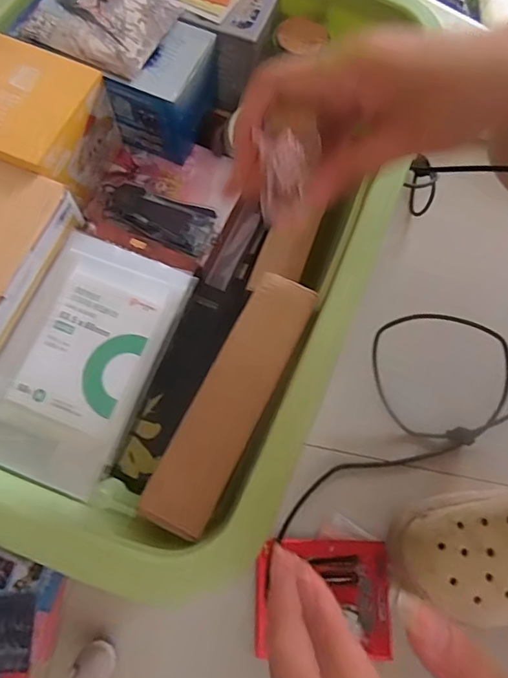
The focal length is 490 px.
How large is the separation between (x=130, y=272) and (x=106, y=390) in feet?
0.26

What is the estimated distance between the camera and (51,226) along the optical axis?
0.32m

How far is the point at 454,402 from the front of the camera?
0.56 m

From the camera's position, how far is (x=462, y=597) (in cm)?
47.0

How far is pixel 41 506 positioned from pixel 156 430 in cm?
11.7

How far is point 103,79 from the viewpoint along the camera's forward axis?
0.33m

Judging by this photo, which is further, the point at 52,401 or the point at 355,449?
the point at 355,449

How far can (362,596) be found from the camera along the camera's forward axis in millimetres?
512

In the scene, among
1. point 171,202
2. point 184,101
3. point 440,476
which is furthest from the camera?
point 440,476

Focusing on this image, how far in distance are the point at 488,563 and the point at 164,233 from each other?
401 millimetres

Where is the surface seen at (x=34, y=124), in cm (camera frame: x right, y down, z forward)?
(-15.2, -14.8, 31.3)

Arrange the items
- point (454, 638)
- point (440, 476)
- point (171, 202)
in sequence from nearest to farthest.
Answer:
point (454, 638)
point (171, 202)
point (440, 476)

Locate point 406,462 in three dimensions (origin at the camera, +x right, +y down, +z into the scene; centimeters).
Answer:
(16.1, 12.5, 55.4)

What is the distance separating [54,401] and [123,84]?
0.23 metres

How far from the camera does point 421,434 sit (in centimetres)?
55.8

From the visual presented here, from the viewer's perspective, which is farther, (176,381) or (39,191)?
(176,381)

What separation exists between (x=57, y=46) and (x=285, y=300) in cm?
25.6

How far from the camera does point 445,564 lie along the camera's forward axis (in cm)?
47.2

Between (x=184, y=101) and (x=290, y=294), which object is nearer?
(x=290, y=294)

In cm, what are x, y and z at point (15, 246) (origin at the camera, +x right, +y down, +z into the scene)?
(-15.7, -6.2, 31.1)

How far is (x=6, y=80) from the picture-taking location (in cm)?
32.1

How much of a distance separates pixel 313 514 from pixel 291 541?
0.03 m

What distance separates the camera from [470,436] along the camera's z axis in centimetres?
54.7
